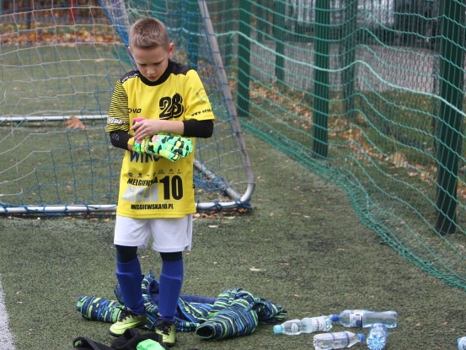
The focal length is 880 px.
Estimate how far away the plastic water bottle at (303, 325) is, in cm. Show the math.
Edge pixels: (272, 329), (333, 323)
True size: about 32.6 cm
Apparent size = sqrt((333 - 272)^2 + (329 - 323)^2) = 61 px
Distance = focal length * true size / apparent size = 880 * 32.6 / 61 = 470.3 cm
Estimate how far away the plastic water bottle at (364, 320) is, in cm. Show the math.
Edge pixels: (332, 318), (397, 319)
True size: about 35.6 cm
Apparent size = sqrt((397 - 332)^2 + (319 - 318)^2) = 65 px
Distance = focal length * true size / apparent size = 880 * 35.6 / 65 = 482.0 cm
